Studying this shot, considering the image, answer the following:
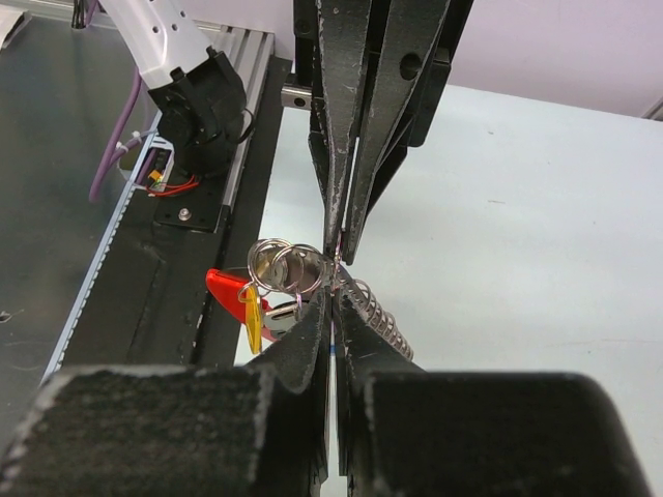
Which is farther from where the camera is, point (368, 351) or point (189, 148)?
point (189, 148)

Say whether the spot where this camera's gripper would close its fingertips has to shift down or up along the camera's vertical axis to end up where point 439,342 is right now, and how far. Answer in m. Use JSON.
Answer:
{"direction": "down", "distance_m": 0.084}

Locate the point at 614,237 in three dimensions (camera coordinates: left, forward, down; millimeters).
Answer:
(-390, 560, -18)

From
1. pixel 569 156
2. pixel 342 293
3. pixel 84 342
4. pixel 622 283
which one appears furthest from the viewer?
pixel 569 156

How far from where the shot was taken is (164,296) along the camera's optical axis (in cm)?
42.3

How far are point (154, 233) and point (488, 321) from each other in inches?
15.59

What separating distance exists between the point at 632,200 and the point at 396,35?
2.031 ft

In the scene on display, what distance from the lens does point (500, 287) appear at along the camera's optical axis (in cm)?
49.3

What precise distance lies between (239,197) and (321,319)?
1.420 feet

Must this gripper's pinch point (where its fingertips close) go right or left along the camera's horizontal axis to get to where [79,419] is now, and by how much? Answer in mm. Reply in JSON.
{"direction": "left", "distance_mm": 19}

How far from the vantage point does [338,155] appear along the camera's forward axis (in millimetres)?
163

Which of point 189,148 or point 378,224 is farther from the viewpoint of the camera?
point 378,224

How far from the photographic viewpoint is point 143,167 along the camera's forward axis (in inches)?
20.09

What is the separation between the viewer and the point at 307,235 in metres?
0.492

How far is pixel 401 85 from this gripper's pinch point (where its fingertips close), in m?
0.086

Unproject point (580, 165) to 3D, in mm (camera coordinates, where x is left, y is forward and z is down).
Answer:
(-383, 629, -134)

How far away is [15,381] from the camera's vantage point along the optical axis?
1.200 feet

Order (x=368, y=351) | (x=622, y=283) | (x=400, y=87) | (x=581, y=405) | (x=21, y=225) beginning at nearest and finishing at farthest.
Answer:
(x=581, y=405) → (x=368, y=351) → (x=400, y=87) → (x=21, y=225) → (x=622, y=283)

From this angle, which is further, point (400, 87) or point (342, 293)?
point (400, 87)

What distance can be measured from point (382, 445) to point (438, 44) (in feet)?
0.633

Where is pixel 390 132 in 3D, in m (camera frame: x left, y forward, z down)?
(-0.021, 0.162, -0.048)

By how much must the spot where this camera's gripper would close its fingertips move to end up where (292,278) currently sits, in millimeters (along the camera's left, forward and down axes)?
(18, 25, -5)

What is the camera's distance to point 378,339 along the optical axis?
9.6 cm

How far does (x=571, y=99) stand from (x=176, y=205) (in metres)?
0.723

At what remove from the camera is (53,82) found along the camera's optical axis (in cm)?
56.6

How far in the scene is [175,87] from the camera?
15.15 inches

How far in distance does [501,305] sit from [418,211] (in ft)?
0.516
